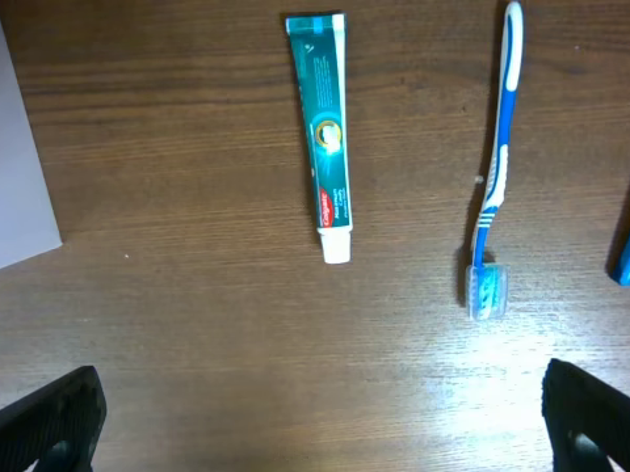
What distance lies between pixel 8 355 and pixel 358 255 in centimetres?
26.1

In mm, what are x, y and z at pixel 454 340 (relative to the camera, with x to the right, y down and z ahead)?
(96, 72, 294)

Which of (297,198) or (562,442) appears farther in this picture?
(297,198)

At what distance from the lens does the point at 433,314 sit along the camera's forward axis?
0.290m

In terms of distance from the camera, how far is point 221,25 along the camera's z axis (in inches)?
10.04

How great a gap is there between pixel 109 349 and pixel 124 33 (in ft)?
0.692

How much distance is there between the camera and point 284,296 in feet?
0.947

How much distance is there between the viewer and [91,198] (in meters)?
0.277

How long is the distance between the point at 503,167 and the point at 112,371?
298mm

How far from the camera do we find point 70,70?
26.1cm

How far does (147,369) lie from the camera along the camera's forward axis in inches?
11.84

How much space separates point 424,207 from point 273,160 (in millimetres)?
101

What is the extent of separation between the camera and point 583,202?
27.4 centimetres

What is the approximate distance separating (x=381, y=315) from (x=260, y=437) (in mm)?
128

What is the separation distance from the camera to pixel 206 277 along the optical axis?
287 millimetres

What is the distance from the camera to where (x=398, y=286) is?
286 mm

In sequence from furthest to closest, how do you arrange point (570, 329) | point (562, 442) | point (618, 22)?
point (570, 329), point (618, 22), point (562, 442)

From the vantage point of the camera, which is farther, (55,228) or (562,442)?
(55,228)

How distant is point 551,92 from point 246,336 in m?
0.251

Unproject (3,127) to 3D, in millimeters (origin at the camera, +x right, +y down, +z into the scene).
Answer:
(-183, -64, 245)

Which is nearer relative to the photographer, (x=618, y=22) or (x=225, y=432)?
(x=618, y=22)

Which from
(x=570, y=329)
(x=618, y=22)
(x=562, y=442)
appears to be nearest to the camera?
(x=562, y=442)

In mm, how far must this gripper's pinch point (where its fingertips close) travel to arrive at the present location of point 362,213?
191

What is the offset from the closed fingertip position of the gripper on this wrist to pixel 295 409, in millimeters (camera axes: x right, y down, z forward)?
(-12, 90, 211)

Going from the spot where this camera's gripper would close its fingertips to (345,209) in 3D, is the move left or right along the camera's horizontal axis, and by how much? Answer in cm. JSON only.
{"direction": "right", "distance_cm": 2.0}

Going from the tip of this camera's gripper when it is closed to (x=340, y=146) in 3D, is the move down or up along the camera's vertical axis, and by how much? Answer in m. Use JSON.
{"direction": "up", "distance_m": 0.087}

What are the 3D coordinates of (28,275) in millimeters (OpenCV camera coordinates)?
(-198, 28, 288)
